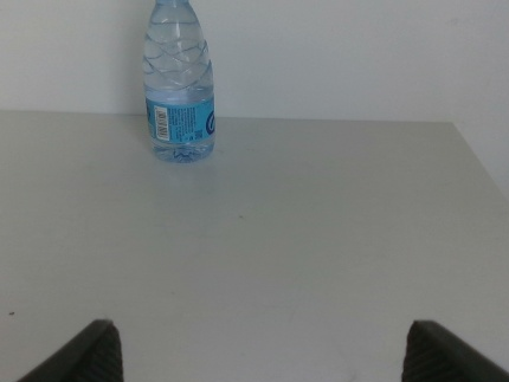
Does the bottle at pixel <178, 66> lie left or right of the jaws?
left
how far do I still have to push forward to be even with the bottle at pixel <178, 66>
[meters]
0.402
